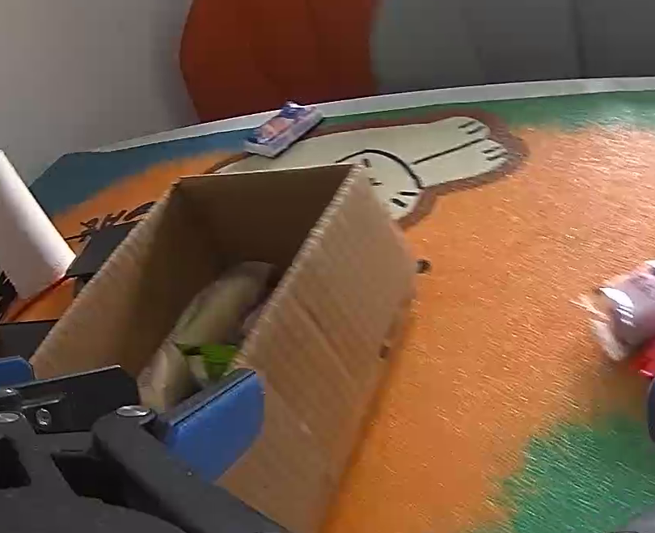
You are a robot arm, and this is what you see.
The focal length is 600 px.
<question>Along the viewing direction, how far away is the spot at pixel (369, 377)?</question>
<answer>Depth: 29.7 centimetres.</answer>
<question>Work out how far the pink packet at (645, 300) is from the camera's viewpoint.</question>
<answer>26.2 centimetres.</answer>
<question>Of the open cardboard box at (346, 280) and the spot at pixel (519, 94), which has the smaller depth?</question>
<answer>The open cardboard box at (346, 280) is closer.</answer>
